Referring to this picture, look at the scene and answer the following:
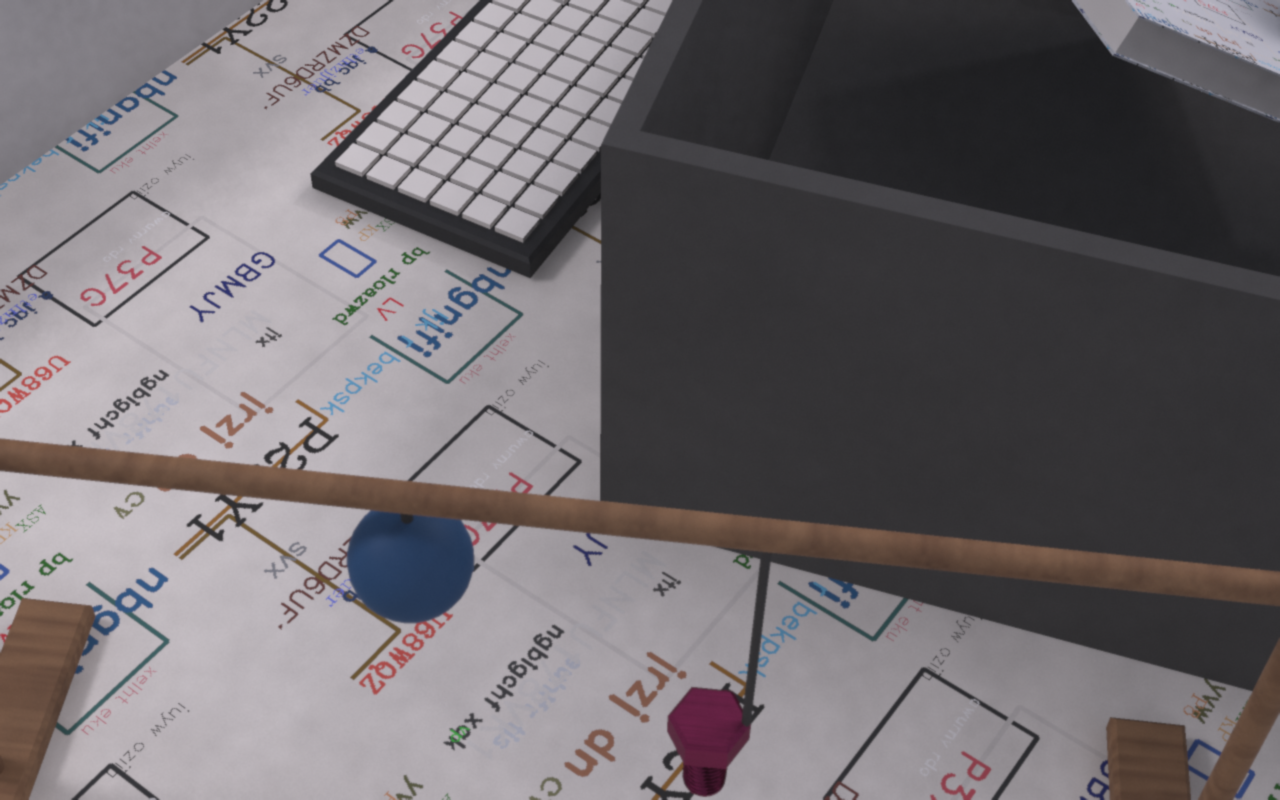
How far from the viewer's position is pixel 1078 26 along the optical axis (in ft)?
3.46

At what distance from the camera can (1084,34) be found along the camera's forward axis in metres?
1.05

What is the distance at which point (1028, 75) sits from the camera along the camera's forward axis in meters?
1.03

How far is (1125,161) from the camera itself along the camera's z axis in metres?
0.98

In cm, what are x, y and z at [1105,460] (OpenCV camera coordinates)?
(17.5, 2.3, 70.3)

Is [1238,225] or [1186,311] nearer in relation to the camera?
[1186,311]

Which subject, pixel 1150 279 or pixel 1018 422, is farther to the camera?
pixel 1018 422

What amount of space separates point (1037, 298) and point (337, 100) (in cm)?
48.2

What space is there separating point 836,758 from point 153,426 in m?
0.35

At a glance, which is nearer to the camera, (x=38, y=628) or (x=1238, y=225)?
(x=38, y=628)

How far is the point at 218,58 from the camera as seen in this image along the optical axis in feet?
3.38

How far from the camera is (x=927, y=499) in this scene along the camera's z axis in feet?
2.47

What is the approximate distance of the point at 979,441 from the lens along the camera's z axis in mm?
717

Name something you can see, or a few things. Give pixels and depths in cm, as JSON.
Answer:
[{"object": "ball", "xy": [409, 565], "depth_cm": 56.8}]

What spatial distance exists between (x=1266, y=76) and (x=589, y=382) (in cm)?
33.2

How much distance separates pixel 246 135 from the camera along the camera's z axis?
38.92 inches

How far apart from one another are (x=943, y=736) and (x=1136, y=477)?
5.42 inches

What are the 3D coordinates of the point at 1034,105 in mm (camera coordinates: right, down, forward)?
(213, -159, 1010)
